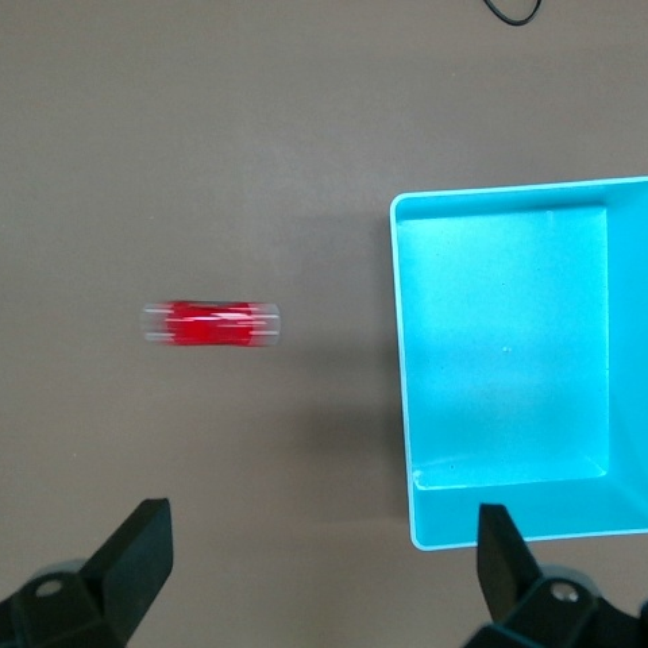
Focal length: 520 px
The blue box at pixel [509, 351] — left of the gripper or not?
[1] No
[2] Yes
[1]
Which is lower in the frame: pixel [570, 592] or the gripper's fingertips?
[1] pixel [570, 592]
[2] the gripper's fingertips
[1]
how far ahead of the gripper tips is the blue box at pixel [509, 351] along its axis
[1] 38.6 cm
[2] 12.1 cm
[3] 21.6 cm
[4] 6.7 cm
[1]
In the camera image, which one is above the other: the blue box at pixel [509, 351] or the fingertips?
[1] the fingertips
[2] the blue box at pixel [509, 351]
[2]
